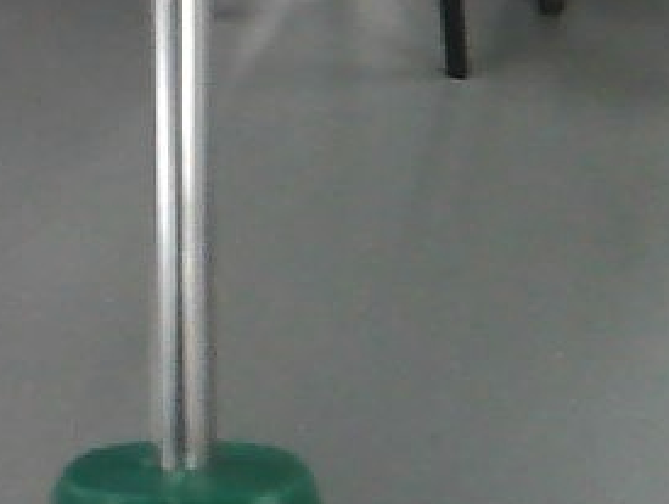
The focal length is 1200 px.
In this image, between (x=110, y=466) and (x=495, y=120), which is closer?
(x=110, y=466)

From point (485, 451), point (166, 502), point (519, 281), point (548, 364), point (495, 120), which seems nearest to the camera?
point (166, 502)

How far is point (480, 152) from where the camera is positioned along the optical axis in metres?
2.20

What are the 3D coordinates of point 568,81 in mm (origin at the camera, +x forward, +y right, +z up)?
(2418, 446, 327)

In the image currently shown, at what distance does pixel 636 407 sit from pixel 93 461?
1.71 m

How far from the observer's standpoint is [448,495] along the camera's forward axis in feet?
5.17

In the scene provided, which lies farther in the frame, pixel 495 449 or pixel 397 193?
pixel 397 193

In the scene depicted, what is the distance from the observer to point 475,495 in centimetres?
158.3

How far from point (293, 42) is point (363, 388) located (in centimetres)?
95.3

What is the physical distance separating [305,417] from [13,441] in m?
0.40

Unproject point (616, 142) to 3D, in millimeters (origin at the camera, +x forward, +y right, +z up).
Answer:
(2266, 504, 196)

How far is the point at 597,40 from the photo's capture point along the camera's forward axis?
255.2cm

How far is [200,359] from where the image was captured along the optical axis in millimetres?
113

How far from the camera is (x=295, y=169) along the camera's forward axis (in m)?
2.09

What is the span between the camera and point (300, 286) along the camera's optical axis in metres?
1.86

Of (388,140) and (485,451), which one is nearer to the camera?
(485,451)

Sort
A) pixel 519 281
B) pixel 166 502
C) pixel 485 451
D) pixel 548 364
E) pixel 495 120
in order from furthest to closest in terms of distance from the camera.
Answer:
1. pixel 495 120
2. pixel 519 281
3. pixel 548 364
4. pixel 485 451
5. pixel 166 502

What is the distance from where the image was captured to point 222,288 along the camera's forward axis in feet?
5.92

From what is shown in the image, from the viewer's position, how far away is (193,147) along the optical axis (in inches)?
4.44

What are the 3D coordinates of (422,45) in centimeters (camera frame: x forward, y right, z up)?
(247.0, 17.2, 41.4)

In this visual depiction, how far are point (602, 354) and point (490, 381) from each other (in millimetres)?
186

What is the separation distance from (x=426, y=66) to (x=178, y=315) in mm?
2326

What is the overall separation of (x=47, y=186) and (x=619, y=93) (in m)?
1.11
